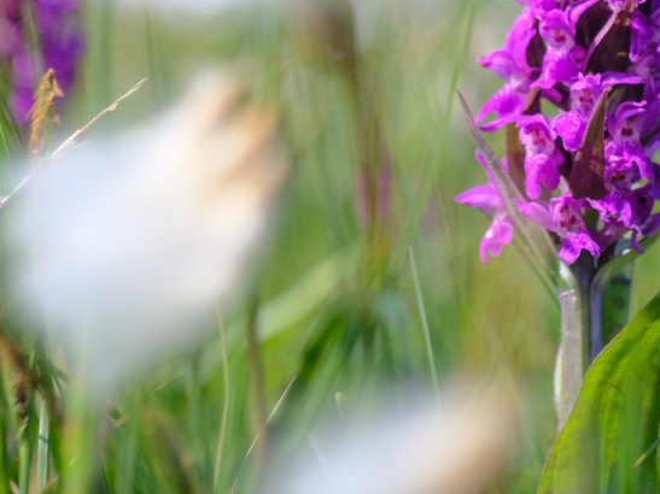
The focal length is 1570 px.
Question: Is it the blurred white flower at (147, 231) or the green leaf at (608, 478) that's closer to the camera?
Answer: The blurred white flower, I think.

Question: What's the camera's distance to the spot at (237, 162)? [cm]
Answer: It's 17.0 centimeters away.

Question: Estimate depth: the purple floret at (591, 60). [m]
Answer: The purple floret at (591, 60) sits about 0.258 meters away.

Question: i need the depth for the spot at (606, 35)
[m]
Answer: It's about 0.256 meters away.

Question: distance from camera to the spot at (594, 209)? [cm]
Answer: 25.8 centimeters.

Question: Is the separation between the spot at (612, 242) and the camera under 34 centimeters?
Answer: Yep.

